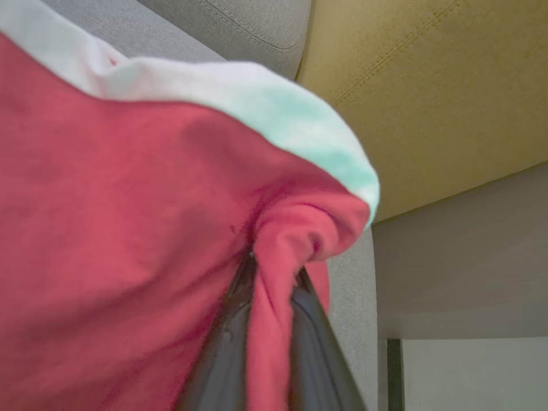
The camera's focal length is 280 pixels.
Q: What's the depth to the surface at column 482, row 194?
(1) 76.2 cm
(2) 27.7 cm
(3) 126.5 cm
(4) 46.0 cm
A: (4)
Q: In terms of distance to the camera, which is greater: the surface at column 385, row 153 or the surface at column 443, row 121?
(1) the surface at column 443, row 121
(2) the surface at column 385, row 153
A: (2)
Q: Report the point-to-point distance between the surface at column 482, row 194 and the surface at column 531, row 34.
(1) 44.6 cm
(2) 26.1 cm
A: (2)
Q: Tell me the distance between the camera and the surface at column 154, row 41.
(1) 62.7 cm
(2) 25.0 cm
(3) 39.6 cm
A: (2)
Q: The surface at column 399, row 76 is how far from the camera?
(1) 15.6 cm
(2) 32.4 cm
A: (2)
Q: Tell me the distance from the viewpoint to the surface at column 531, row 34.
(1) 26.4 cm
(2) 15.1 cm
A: (1)
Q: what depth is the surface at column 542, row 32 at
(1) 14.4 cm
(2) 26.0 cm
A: (2)
